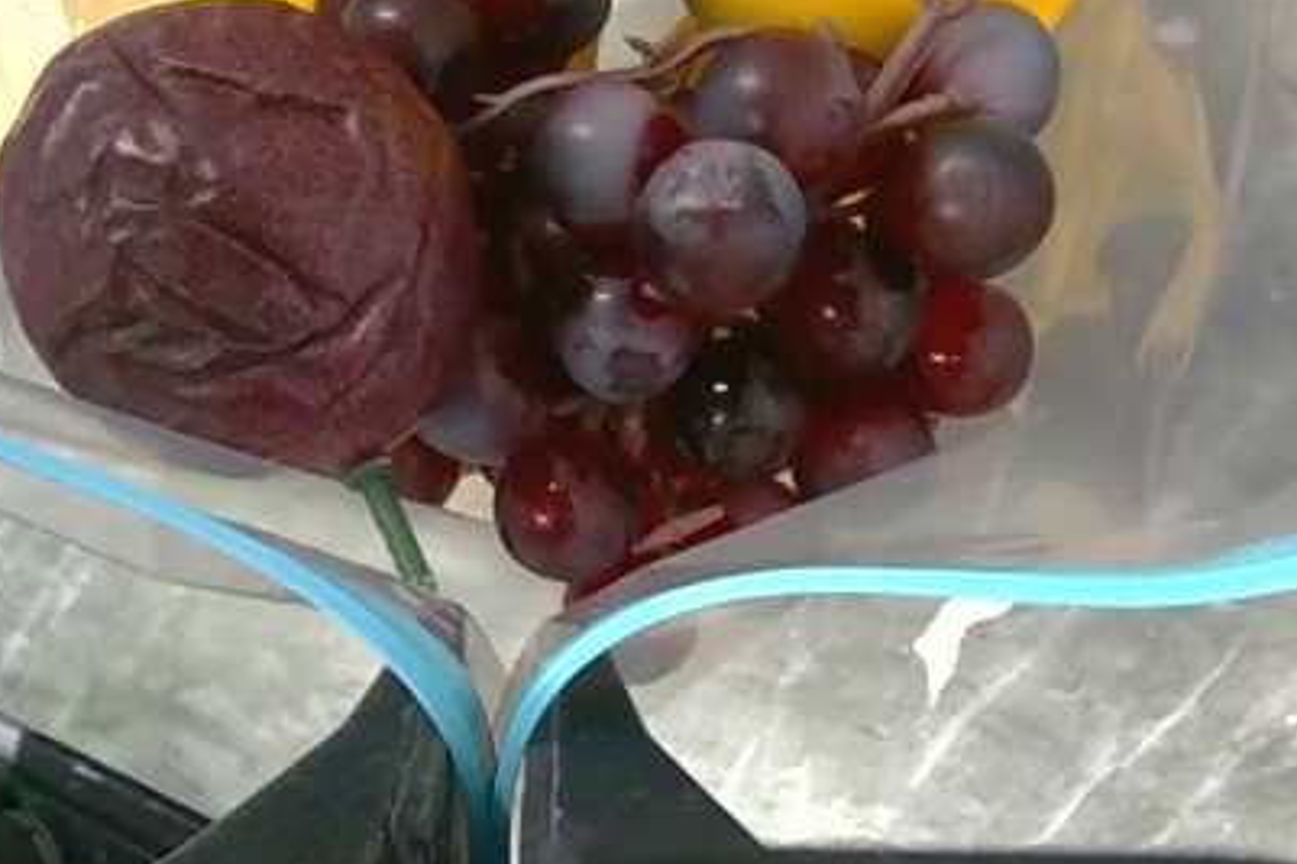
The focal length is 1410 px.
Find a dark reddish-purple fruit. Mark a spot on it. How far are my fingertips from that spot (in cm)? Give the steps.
Where the fingertips would meet: pixel (517, 652), depth ~ 14.9 cm
Dark reddish-purple fruit: pixel (228, 224), depth ~ 14.5 cm
Ahead = object depth - fingertip depth = 14.5 - 14.9 = -0.4 cm
Right of the fingertips ~ -3.0 cm
Down from the fingertips ~ -4.4 cm
Total distance = sqrt(ahead**2 + right**2 + down**2) = sqrt((-0.4)**2 + (-3.0)**2 + (-4.4)**2) = 5.3 cm
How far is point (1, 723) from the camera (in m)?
0.437
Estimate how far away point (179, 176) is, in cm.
14.4
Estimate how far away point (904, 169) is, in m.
0.176
